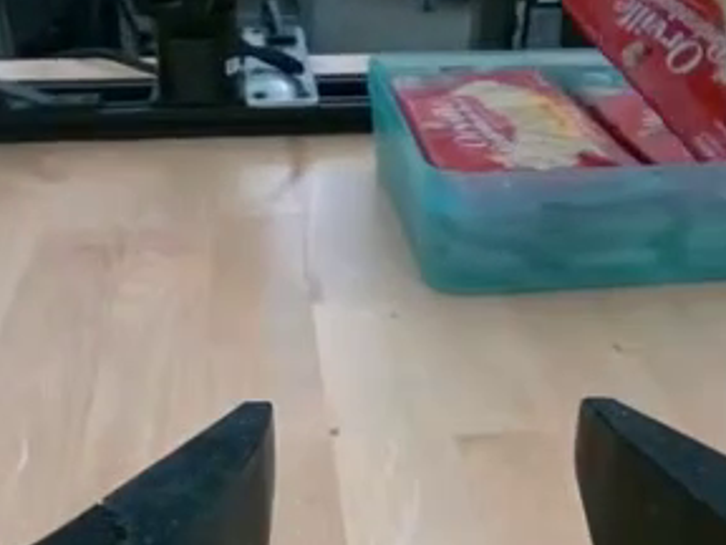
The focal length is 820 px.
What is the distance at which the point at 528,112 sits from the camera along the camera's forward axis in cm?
45.6

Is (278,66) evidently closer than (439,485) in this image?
No

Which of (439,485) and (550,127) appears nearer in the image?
(439,485)

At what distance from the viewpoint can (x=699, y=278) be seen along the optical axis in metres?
0.411

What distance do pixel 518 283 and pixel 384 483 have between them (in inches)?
5.66

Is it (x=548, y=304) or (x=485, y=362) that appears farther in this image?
(x=548, y=304)

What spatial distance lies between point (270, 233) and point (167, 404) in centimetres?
14.7

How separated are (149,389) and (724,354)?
249 millimetres

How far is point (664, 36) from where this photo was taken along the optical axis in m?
0.410

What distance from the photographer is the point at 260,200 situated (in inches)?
18.78

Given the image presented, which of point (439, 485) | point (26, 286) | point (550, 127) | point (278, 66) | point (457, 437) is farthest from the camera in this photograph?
point (278, 66)

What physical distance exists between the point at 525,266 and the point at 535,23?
2.581 meters

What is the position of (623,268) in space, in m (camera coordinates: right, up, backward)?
(0.126, 0.002, -0.399)

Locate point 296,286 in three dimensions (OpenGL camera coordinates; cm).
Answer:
(-3.3, -0.7, -40.0)

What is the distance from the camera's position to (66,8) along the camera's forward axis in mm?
2533

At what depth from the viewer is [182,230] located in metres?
0.444

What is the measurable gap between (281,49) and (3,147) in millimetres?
214

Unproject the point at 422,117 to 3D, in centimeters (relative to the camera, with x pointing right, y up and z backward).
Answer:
(3.1, 8.3, -44.2)

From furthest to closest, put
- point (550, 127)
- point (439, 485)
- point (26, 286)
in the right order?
1. point (550, 127)
2. point (26, 286)
3. point (439, 485)

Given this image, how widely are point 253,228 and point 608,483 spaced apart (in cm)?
36.9

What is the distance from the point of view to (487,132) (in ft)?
1.409

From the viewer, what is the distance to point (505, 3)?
2.810 meters

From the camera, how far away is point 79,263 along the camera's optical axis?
1.341 feet
